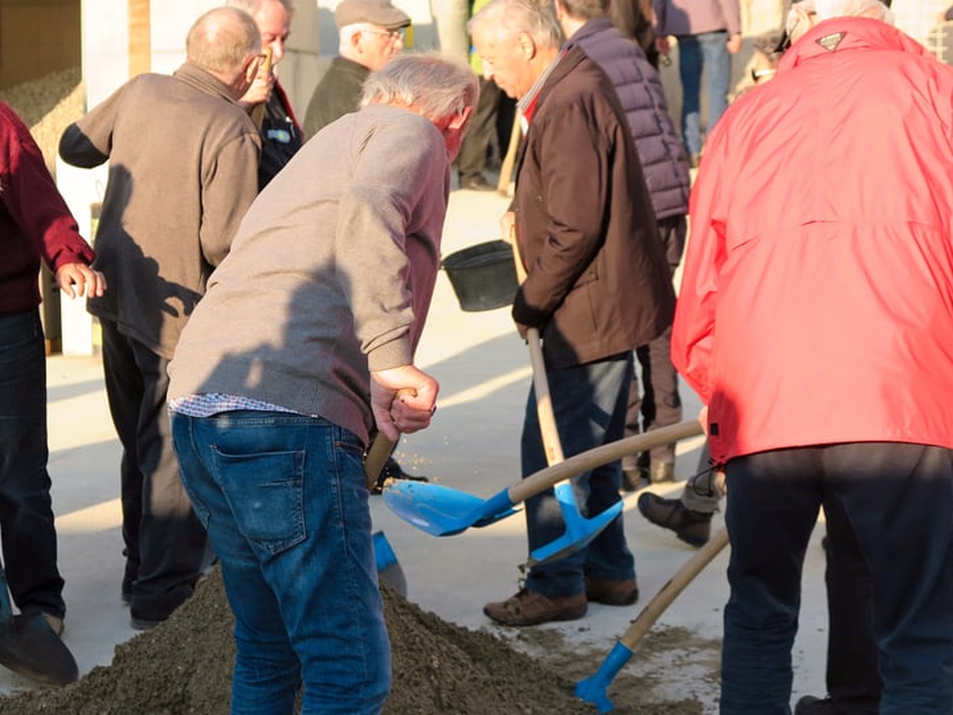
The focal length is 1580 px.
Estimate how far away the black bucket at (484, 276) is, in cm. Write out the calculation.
Edge pixels: (441, 268), (513, 250)
Physical span ~ 25.0 cm
Span in the image = sqrt((513 - 441)**2 + (268 - 250)**2) = 74 px
Distance from the camera = focal length * physical span / span in the image = 1580 * 25.0 / 74 = 533.8 cm
